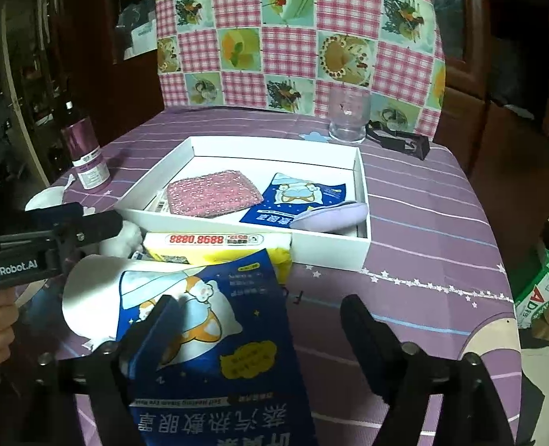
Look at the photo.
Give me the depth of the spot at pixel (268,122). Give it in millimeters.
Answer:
It's 529 mm away.
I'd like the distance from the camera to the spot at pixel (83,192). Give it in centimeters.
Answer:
Depth: 35.0 cm.
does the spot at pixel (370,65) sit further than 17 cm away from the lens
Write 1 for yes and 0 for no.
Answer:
1
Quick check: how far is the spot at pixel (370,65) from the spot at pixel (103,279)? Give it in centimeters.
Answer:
I'd say 55.9 cm.
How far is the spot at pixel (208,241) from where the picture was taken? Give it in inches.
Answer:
Estimated at 6.0 in.
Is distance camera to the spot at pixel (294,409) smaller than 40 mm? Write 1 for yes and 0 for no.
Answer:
0
